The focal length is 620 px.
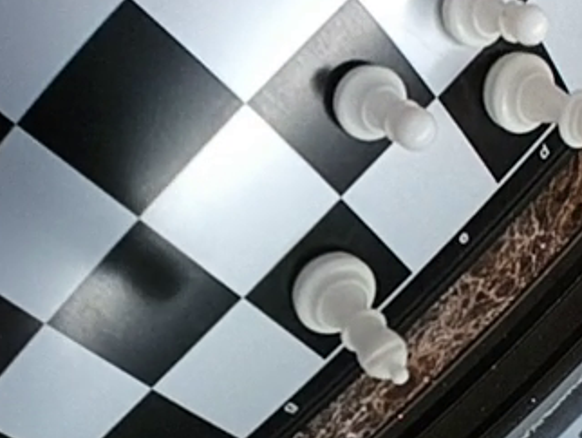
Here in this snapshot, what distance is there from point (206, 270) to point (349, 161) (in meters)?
0.039

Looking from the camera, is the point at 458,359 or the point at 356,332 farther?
the point at 458,359

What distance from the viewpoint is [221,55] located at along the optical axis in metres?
0.116

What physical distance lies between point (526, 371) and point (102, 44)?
187 millimetres

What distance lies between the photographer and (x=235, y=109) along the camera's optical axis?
121 mm

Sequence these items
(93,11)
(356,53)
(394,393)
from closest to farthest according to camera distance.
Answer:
(93,11)
(356,53)
(394,393)

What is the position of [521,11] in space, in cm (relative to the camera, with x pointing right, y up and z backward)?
(4.5, 4.0, -11.0)

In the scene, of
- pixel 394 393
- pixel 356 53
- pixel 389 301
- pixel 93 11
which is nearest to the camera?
pixel 93 11

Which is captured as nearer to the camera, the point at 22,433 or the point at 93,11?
the point at 93,11

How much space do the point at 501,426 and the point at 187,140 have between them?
17.5cm

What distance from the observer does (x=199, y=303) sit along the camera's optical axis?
0.136m

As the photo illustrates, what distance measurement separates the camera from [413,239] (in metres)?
0.150

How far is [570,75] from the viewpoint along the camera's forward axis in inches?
5.80

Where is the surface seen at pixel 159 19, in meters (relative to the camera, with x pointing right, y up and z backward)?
(-0.023, 0.037, -0.109)

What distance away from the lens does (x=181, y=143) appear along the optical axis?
0.394 ft

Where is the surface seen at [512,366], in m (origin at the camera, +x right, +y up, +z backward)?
(0.081, -0.052, -0.212)

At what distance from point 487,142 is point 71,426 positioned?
122 millimetres

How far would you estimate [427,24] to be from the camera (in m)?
0.128

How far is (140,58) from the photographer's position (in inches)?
4.35

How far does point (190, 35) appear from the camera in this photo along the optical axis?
112 mm

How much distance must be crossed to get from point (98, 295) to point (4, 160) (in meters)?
0.036

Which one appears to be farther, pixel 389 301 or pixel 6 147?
pixel 389 301

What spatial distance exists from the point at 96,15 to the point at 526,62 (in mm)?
93
